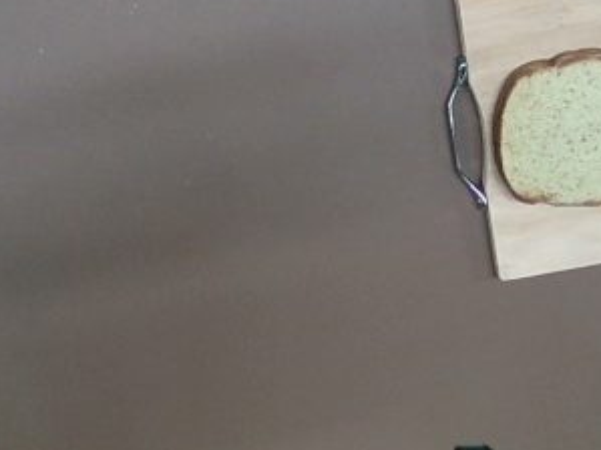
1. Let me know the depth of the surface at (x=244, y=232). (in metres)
about 0.600 metres
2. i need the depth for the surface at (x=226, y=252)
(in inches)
about 23.9 inches
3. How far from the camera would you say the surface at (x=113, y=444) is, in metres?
about 0.669 metres
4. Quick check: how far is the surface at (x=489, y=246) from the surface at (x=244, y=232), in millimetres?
about 188 millimetres
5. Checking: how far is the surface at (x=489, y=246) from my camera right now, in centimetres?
about 60.1 centimetres
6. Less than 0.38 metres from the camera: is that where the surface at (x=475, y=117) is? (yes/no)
no
